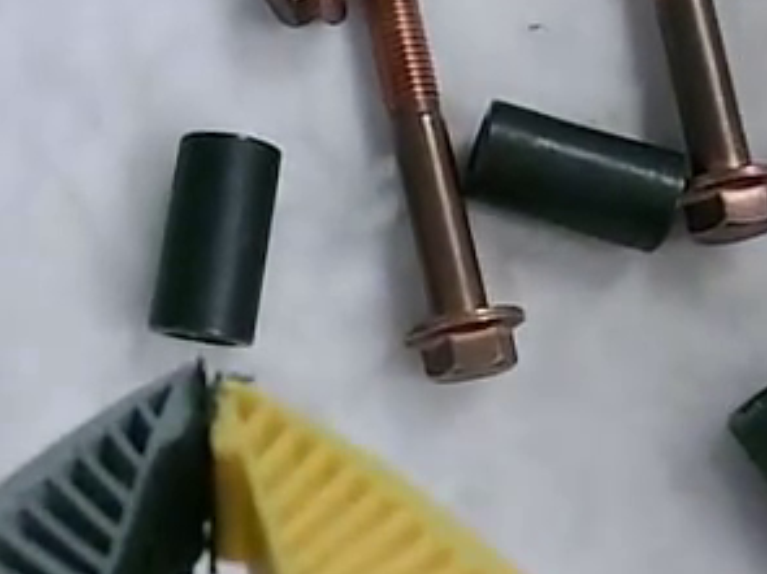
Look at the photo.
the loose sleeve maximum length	3 centimetres.
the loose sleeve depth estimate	19 centimetres.
